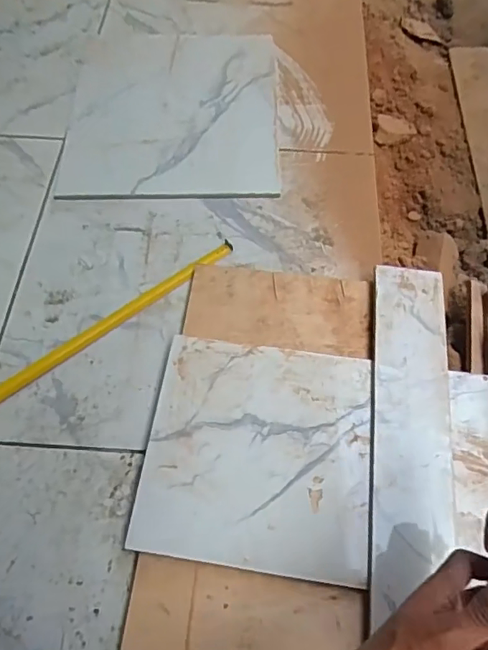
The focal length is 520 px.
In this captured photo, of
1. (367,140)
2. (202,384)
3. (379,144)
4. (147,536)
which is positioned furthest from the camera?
(379,144)

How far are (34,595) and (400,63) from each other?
1.158 meters

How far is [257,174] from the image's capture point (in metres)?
0.815

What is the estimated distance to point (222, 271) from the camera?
705mm

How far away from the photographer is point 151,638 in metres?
0.505

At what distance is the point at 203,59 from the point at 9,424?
709 millimetres

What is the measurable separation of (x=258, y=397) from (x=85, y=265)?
32.4 cm

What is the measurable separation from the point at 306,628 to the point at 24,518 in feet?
1.045

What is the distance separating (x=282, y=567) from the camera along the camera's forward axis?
52.4 cm

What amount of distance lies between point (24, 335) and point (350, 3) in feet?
2.873

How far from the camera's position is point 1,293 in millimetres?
717

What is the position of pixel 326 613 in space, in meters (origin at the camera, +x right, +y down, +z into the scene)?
(0.081, 0.283, 0.513)

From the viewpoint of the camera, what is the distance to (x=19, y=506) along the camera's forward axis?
57.8 centimetres

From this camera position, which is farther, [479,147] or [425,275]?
[479,147]

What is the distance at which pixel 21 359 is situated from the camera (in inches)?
26.29

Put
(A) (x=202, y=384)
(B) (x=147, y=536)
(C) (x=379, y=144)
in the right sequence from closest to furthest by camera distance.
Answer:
(B) (x=147, y=536) → (A) (x=202, y=384) → (C) (x=379, y=144)

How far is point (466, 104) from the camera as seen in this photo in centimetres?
109.8

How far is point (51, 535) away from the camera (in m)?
0.564

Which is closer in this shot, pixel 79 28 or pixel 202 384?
pixel 202 384

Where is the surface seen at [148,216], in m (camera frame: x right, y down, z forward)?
(-0.143, -0.162, 0.781)

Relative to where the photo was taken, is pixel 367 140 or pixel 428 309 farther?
pixel 367 140

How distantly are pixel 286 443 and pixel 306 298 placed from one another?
0.200m

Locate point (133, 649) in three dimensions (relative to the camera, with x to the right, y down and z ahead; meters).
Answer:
(-0.106, 0.311, 0.501)
